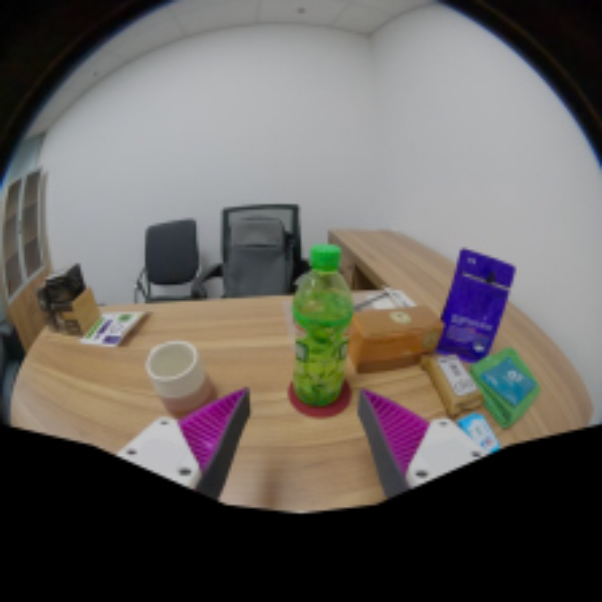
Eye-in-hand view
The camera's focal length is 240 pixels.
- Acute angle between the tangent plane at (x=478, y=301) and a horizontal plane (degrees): 82
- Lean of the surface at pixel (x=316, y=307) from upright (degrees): 26
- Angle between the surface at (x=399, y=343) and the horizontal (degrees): 88
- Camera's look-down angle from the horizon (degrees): 29
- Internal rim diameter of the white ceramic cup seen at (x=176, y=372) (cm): 6
